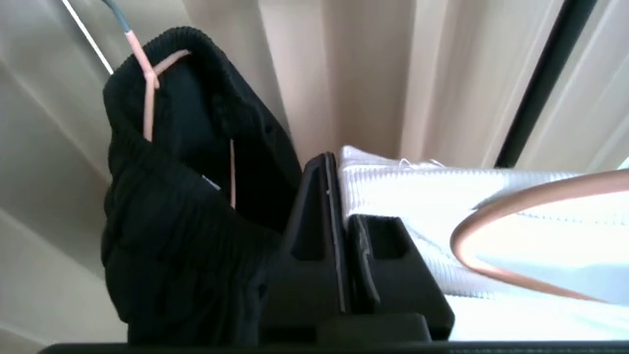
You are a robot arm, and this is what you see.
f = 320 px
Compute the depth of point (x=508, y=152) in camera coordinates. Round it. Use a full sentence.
From the viewpoint of this photo, point (x=508, y=152) is 40 cm away.

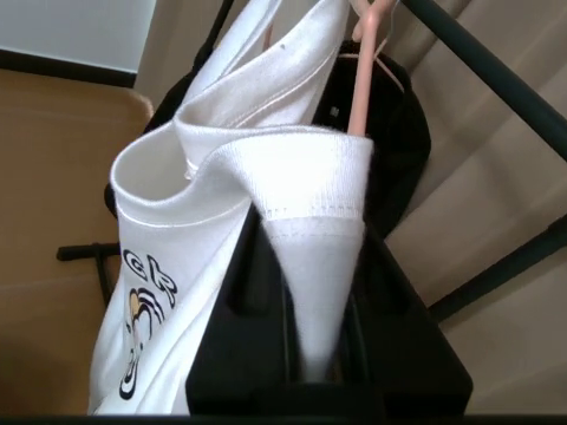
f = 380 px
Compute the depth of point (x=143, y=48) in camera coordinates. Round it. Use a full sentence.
From the viewpoint of this photo, point (x=143, y=48) is 166 cm away.

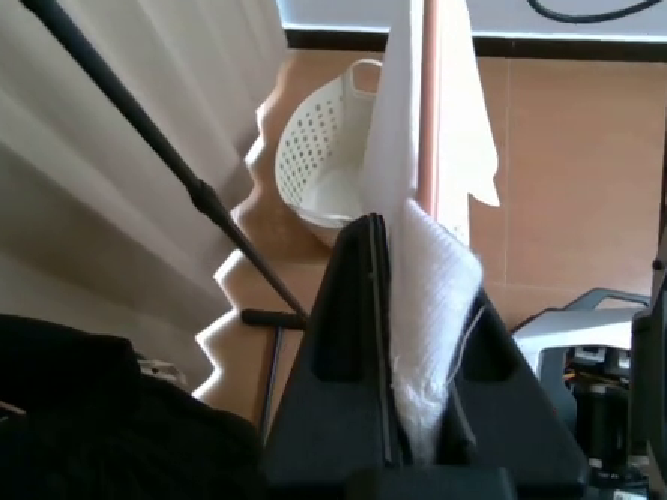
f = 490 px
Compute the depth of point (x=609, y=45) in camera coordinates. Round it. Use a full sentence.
From the viewpoint of this photo, point (x=609, y=45) is 148 cm away.

